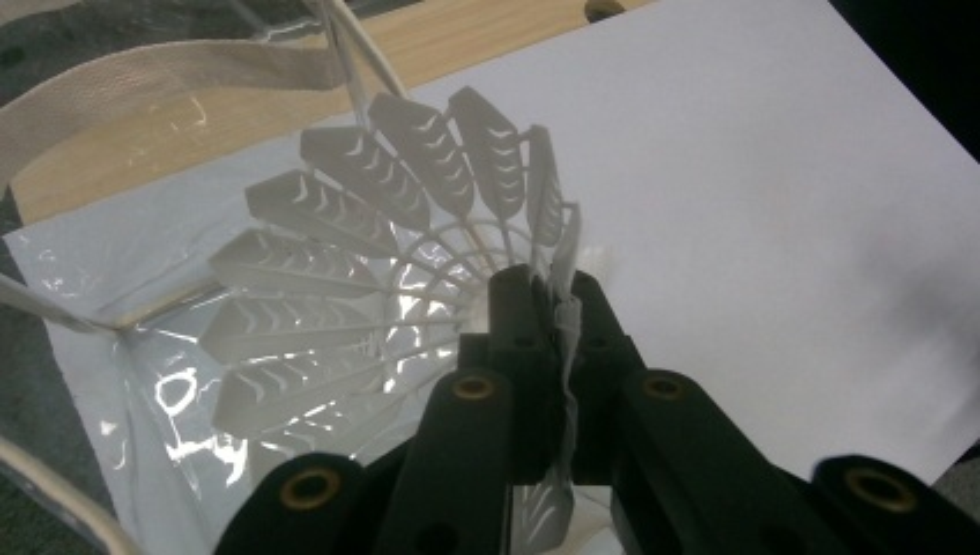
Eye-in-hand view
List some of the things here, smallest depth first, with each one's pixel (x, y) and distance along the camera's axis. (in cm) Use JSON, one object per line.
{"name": "beige fabric strap", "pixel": [105, 89], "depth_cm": 21.7}
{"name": "beige fabric strap", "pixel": [12, 294], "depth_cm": 23.3}
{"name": "white paper sheet", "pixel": [787, 230], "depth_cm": 45.6}

